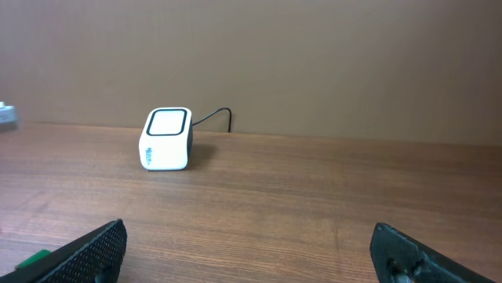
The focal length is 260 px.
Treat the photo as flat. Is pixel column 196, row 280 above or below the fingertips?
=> below
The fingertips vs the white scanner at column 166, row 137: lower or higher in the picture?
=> lower
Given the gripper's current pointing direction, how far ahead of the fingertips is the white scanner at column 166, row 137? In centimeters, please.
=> about 35.9 centimeters
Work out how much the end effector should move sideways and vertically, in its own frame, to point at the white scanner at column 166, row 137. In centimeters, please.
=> left 15.4 centimeters, down 12.0 centimeters
